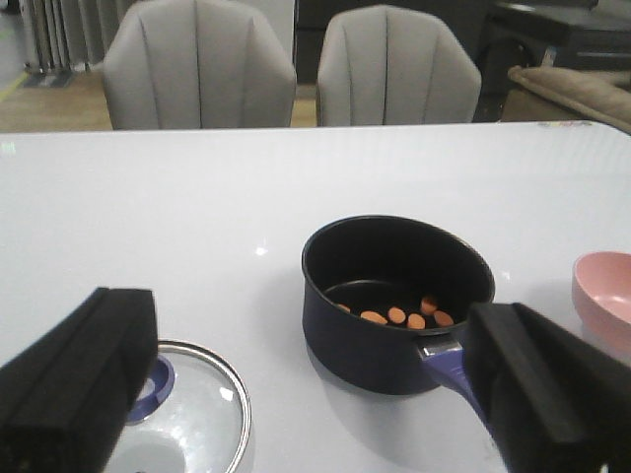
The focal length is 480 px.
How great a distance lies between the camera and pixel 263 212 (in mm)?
655

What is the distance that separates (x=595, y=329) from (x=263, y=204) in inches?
16.47

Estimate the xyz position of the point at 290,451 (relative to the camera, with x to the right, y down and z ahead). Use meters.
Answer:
(-0.020, 0.179, 0.367)

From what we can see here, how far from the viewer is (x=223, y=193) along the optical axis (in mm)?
693

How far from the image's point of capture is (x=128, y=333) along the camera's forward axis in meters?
0.089

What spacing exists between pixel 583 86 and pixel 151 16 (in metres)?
1.299

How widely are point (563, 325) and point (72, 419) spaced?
523 millimetres

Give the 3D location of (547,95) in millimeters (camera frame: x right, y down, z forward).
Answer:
(778, -402, 1639)

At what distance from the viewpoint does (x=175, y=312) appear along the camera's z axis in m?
0.482

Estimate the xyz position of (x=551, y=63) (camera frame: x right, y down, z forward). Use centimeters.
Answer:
(88.3, -56.7, 182.9)

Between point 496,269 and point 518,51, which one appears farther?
point 518,51

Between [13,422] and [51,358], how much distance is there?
0.014 metres

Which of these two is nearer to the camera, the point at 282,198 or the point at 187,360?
the point at 187,360

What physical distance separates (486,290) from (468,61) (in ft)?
3.469

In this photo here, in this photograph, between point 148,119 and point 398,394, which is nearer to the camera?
point 398,394

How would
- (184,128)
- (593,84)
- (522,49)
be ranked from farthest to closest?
(522,49), (593,84), (184,128)

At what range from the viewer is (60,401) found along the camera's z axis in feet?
0.235

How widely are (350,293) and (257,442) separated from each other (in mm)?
189

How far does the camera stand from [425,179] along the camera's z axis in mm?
780

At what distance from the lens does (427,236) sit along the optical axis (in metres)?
0.477

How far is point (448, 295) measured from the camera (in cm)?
47.5

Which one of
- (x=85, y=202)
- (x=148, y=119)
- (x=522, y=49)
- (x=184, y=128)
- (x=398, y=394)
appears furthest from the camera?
(x=522, y=49)

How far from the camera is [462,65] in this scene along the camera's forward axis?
1315 millimetres
